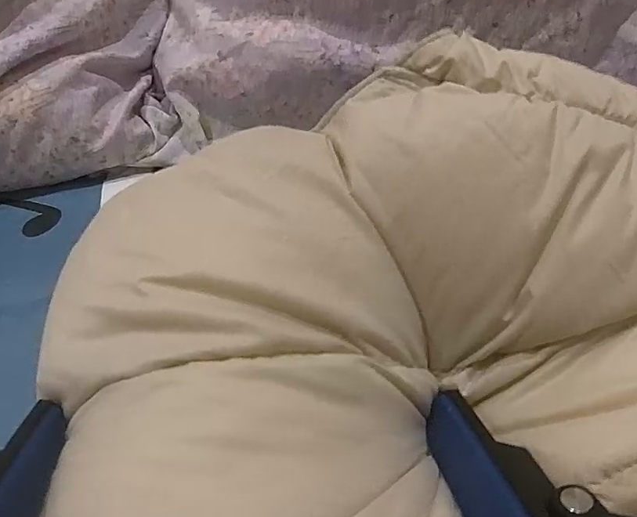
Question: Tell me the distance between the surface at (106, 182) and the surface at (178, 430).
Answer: 213 millimeters

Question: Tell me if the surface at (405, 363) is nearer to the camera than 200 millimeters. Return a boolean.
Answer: True

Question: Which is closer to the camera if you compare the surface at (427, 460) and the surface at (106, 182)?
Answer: The surface at (427, 460)

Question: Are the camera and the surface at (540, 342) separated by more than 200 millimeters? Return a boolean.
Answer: False

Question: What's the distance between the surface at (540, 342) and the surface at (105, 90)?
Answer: 243 millimeters

